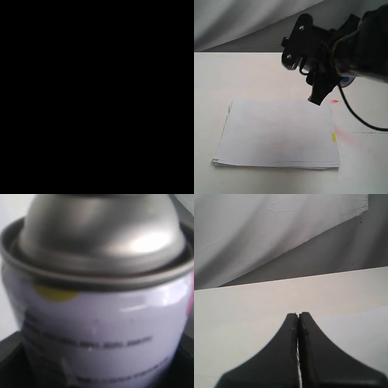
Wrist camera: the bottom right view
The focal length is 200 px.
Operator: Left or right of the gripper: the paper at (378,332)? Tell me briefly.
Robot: From the hand's current position, the paper at (378,332) is to the right.
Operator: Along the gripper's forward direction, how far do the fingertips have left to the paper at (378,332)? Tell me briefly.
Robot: To be level with the paper at (378,332), the gripper must still advance 10.9 in.
